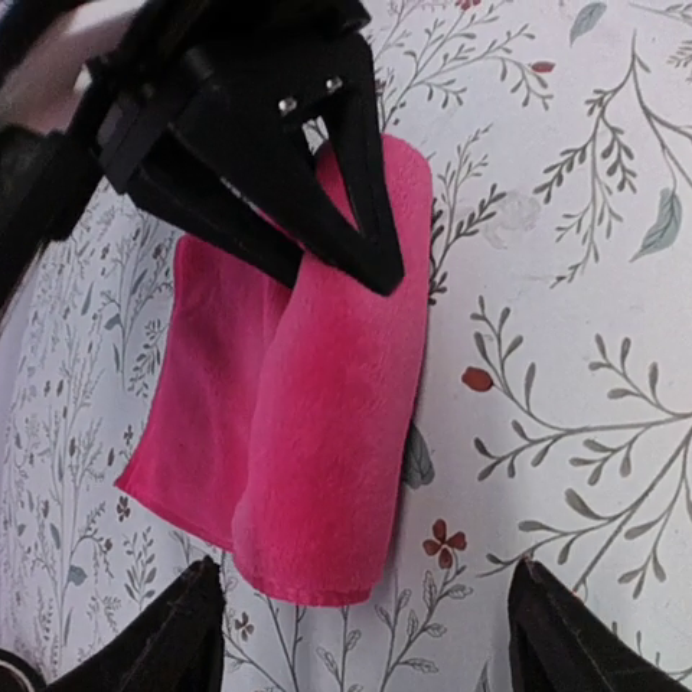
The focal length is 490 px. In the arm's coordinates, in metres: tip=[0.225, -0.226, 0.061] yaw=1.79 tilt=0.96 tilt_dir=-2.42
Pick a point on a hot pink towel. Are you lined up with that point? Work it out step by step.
Hot pink towel: at (268, 454)
Where the gripper would land if lowered vertically: (474, 561)
Offset right in the image ≈ -0.038 m
Offset up in the image ≈ 0.032 m
Image right, in the arm's axes = (cos(yaw), sin(yaw)) = (cos(1.79), sin(1.79)) = (-0.217, 0.976)
Image up, in the arm's axes = (-sin(yaw), cos(yaw)) = (-0.976, -0.217)
Move = offset right · image right + offset up · image up = -0.038 · (-0.217, 0.976) + 0.032 · (-0.976, -0.217) = (-0.023, -0.044) m
New position = tip + move = (0.225, -0.226) + (-0.023, -0.044) = (0.202, -0.270) m
Length of the move = √((-0.023)² + (-0.044)²) = 0.050 m
Lined up (within 0.02 m)? 0.050 ≥ 0.02, so no
